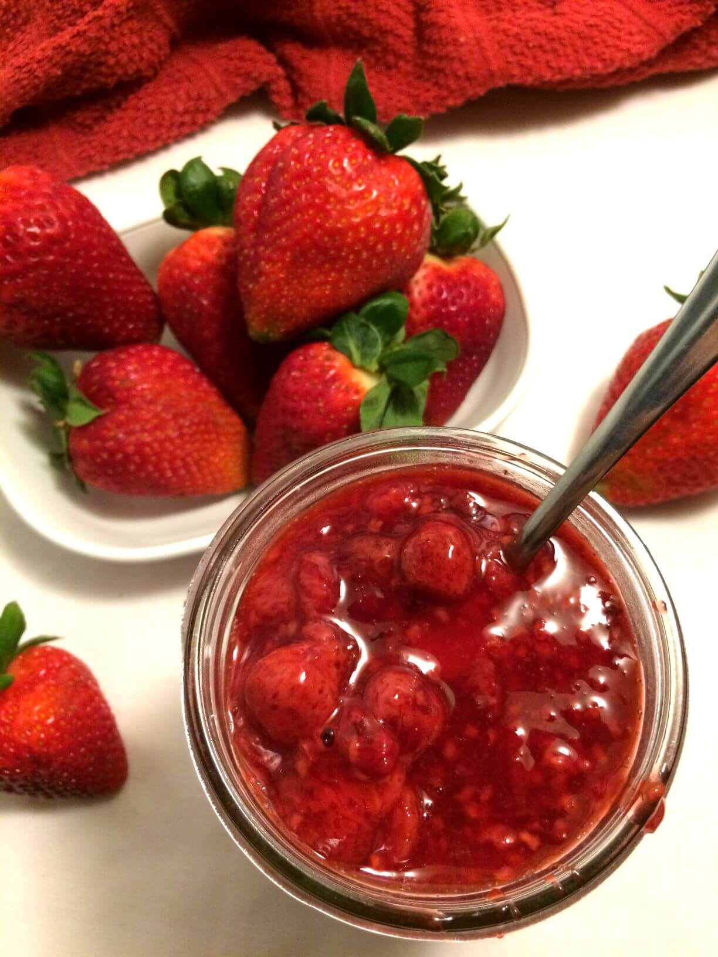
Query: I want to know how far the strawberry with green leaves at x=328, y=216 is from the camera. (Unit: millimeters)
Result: ~224 millimeters
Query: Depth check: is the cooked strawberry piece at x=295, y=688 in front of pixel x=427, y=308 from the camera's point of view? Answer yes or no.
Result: yes
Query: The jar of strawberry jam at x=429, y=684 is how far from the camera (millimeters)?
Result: ~188 millimeters
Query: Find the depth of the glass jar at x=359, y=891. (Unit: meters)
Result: ~0.179 meters
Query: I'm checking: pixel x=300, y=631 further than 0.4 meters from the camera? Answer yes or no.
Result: no
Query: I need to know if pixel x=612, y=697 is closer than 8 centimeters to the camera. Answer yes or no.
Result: no
